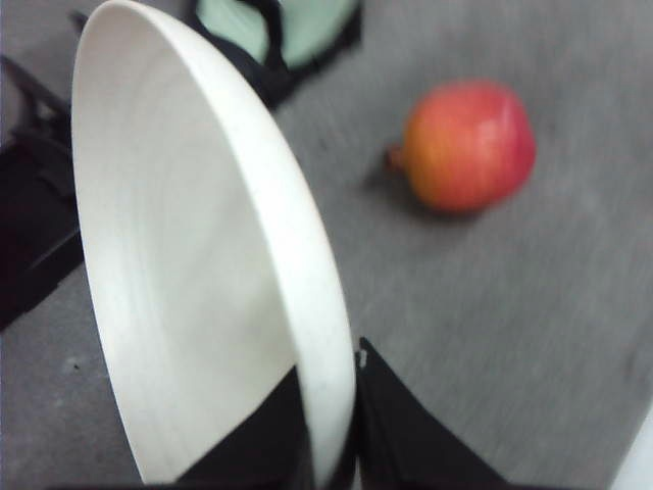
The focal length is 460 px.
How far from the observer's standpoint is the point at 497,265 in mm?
290

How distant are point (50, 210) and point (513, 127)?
29.2 centimetres

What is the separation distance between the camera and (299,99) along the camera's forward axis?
375 mm

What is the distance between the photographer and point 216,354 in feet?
0.62

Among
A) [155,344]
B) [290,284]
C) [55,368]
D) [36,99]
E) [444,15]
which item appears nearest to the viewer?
[290,284]

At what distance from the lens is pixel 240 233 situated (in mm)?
162

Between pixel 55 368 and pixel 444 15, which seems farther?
pixel 444 15

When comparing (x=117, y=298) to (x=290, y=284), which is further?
(x=117, y=298)

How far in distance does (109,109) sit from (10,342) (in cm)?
18.3

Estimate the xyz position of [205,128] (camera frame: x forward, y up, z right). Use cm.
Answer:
(15.7, 3.9, -4.5)

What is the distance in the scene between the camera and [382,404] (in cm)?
9.1

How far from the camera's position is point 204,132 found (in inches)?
6.26

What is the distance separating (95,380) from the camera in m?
0.27

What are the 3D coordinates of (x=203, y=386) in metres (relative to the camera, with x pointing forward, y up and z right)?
(0.198, -0.061, -0.058)

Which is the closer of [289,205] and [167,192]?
[289,205]

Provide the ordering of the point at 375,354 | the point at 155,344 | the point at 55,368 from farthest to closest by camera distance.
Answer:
the point at 55,368 → the point at 155,344 → the point at 375,354

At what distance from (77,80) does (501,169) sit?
0.693 feet

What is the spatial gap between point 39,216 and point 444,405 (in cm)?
27.6

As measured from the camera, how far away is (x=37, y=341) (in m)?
0.28

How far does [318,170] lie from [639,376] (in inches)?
9.20

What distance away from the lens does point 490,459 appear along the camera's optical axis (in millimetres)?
238

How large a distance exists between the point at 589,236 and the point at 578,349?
7.8 cm

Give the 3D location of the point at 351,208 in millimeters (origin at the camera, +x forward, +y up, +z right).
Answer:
(316, 24, 8)
